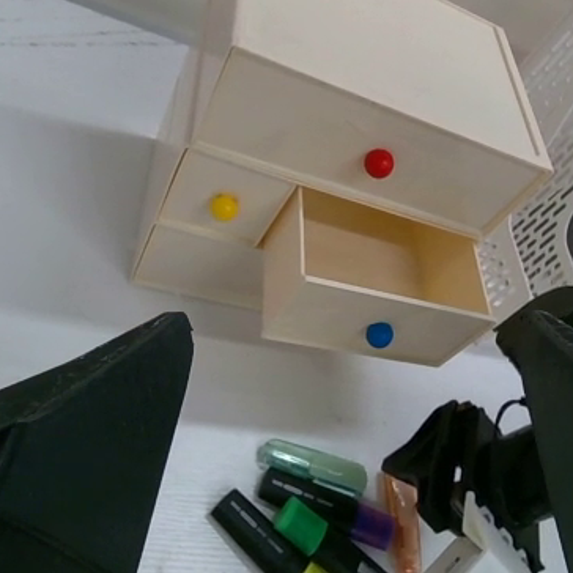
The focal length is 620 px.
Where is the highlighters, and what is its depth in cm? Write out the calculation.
Location: (312, 526)
Edges: (326, 571), (351, 541)
Size in pixels = sqrt((351 - 326)^2 + (571 - 541)^2) = 39 px
Physical size: about 2.6 cm
Depth = focal length * physical size / size in pixels = 620 * 2.6 / 39 = 41.3 cm
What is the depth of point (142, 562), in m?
0.377
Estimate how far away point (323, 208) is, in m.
0.492
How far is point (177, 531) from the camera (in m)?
0.397
